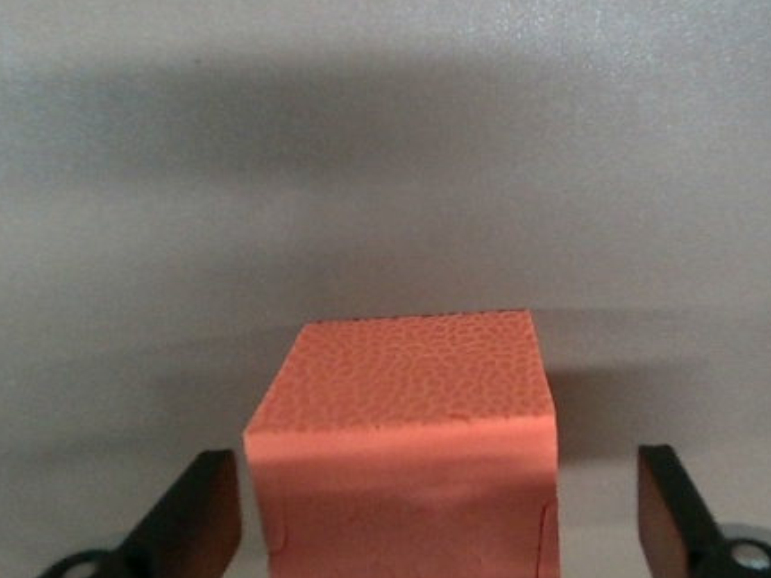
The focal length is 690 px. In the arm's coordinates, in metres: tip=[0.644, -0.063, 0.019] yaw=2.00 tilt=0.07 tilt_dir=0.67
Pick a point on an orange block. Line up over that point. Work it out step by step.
Orange block: at (405, 471)
Going straight down, the gripper lands at: (440, 466)
Offset right in the image: about -0.005 m
Offset up in the image: about 0.018 m
Image right, in the arm's axes = (cos(yaw), sin(yaw)) = (cos(2.00), sin(2.00)) = (-0.416, 0.909)
Image up, in the arm's axes = (-sin(yaw), cos(yaw)) = (-0.909, -0.416)
Move = offset right * image right + offset up * image up = -0.005 * (-0.416, 0.909) + 0.018 * (-0.909, -0.416) = (-0.014, -0.012) m
Target = tip + move = (0.644, -0.063) + (-0.014, -0.012) = (0.630, -0.075) m
Length of the move = sqrt((-0.014)^2 + (-0.012)^2) = 0.018 m
Lined up already (within 0.02 m)? 0.018 < 0.02, so yes
